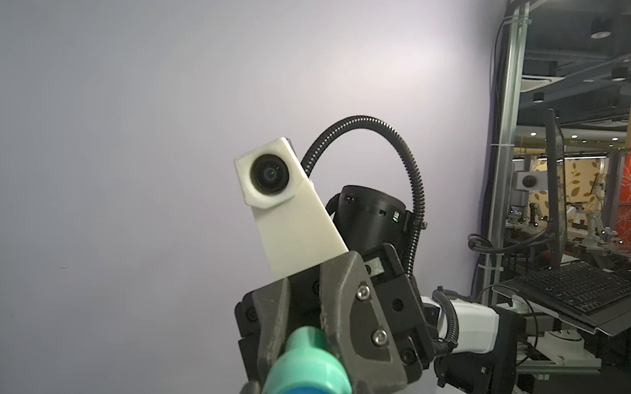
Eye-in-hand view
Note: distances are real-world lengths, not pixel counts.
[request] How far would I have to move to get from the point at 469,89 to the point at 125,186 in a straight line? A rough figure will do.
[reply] 0.70 m
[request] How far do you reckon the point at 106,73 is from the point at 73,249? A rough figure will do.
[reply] 0.33 m
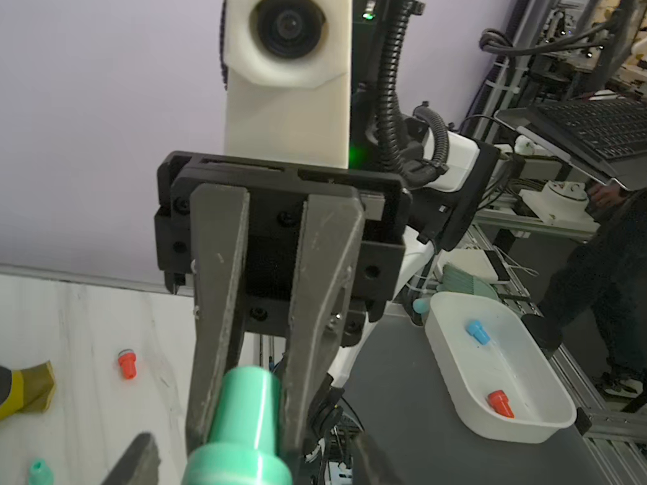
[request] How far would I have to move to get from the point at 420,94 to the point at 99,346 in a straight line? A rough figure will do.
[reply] 0.62 m
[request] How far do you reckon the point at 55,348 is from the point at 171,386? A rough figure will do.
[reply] 0.19 m
